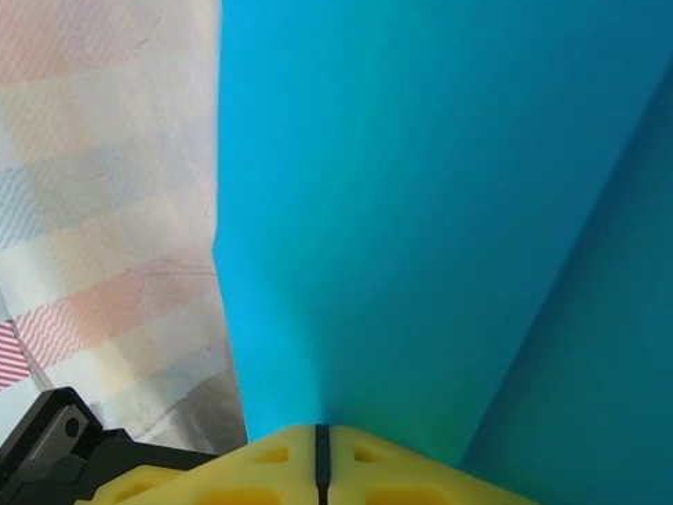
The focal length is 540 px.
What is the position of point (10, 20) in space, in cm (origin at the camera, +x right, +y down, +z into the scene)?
(-11.0, -7.8, 17.6)

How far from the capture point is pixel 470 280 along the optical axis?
0.217 feet

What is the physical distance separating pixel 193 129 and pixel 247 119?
2.4cm

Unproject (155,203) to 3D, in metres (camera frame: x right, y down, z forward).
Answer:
(-0.047, -0.013, 0.140)

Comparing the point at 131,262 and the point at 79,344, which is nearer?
the point at 131,262

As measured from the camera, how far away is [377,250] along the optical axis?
7.6 centimetres

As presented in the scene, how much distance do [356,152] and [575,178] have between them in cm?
2.9

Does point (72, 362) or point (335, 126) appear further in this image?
point (72, 362)

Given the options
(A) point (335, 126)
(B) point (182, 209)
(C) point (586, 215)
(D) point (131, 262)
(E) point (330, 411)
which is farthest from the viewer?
(D) point (131, 262)

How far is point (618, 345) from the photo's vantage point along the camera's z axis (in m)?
0.06

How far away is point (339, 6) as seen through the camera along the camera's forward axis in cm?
6.5

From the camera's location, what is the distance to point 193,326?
0.15 meters

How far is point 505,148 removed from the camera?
56mm

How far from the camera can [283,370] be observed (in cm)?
10.8

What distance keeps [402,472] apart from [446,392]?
0.01 meters

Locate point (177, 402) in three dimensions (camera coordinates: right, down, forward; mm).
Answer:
(-59, 55, 197)

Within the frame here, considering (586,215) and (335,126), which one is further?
(335,126)

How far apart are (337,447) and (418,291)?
2.7 cm

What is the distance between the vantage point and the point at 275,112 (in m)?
0.08

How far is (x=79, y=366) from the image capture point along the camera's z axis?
13.62 inches

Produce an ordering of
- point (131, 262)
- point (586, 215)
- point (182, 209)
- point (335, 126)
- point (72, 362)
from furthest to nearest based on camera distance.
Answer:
point (72, 362)
point (131, 262)
point (182, 209)
point (335, 126)
point (586, 215)

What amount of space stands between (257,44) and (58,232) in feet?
0.65

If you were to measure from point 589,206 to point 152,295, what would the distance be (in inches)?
5.74
